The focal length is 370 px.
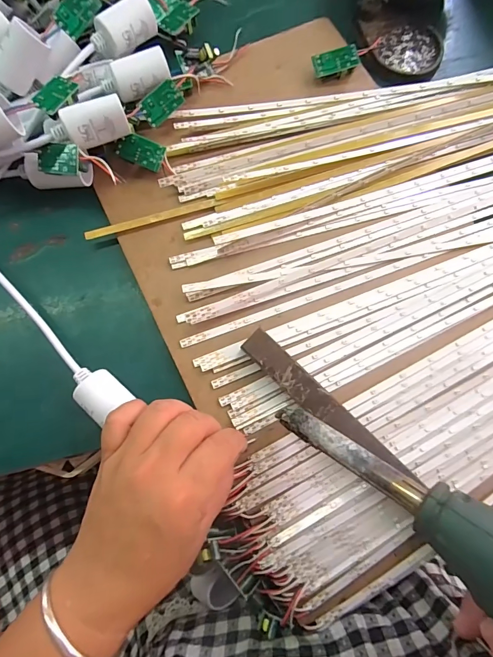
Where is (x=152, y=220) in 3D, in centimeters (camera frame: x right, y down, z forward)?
(-7.6, -8.7, 29.8)

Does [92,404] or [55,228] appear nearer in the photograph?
[92,404]

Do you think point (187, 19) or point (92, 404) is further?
point (187, 19)

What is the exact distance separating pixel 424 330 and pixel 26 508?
1.525ft

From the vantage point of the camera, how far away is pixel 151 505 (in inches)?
7.55

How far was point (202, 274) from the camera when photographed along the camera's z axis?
0.944ft

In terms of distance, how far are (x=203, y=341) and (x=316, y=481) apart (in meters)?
0.13

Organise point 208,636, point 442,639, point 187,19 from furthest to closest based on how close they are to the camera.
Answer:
point 187,19
point 208,636
point 442,639

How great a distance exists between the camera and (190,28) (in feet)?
1.09

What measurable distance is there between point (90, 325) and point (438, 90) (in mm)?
355

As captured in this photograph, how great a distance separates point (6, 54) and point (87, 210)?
0.12 metres

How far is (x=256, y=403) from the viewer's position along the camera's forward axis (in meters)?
0.27

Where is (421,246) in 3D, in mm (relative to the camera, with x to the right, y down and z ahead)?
(140, -65, 295)

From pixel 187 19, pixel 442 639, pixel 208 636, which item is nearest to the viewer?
pixel 442 639

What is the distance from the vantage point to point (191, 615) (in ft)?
1.00

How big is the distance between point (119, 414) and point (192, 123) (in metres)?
0.24

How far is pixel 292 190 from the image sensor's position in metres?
0.30

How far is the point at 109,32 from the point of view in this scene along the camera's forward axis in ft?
0.94

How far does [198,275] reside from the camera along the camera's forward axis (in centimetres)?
28.8

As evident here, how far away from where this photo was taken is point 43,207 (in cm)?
30.5

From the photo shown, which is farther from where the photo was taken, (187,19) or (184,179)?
(187,19)

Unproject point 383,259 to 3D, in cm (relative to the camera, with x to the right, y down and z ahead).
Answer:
(10.8, -5.4, 29.2)

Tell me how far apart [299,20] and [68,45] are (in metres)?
0.21
